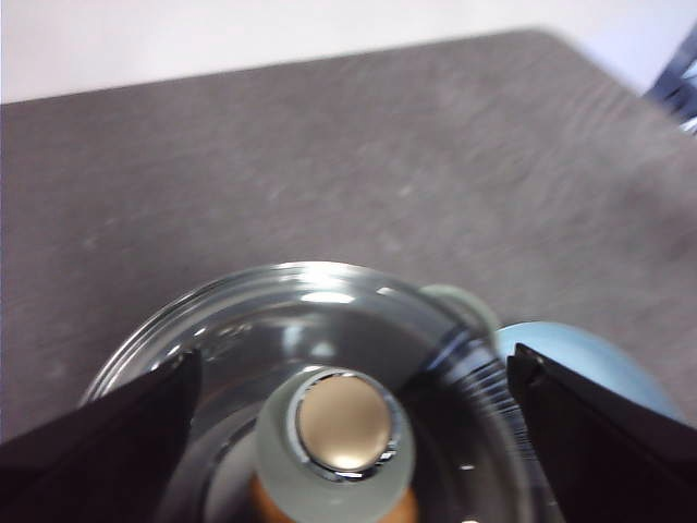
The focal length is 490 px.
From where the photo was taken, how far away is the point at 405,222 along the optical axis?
545 millimetres

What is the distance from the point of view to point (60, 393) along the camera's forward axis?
1.251 feet

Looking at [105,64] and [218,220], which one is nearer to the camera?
[218,220]

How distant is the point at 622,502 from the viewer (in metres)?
0.088

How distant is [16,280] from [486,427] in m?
0.402

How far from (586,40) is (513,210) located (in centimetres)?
73.5

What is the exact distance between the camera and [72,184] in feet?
1.617

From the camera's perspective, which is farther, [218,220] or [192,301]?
[218,220]

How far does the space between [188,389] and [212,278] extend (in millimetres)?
346

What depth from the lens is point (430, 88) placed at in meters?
0.735

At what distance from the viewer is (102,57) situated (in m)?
0.570

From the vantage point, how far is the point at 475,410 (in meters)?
0.296

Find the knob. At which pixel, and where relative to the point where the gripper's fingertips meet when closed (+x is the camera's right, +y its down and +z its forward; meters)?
(335, 437), offset (-0.008, 0.044, 0.067)

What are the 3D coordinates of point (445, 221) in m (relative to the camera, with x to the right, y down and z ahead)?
(0.101, -0.046, 0.558)

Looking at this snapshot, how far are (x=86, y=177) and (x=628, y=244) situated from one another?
0.610m

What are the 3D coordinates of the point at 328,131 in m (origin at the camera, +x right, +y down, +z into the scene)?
(-0.035, -0.164, 0.620)

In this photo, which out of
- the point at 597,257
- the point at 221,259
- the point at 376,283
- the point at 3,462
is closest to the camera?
the point at 3,462

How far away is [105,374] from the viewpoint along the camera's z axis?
0.258 metres
